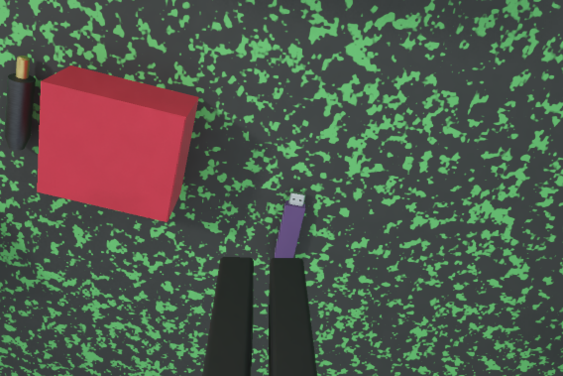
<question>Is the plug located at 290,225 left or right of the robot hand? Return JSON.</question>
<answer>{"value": "right"}</answer>
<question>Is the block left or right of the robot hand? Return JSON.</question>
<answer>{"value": "left"}</answer>
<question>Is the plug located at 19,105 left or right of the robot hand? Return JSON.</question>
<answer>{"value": "left"}</answer>
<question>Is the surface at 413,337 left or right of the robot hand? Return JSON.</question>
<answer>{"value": "right"}</answer>
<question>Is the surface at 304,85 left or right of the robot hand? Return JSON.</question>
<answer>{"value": "right"}</answer>
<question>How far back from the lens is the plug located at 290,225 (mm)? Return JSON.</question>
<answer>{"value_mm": 240}</answer>
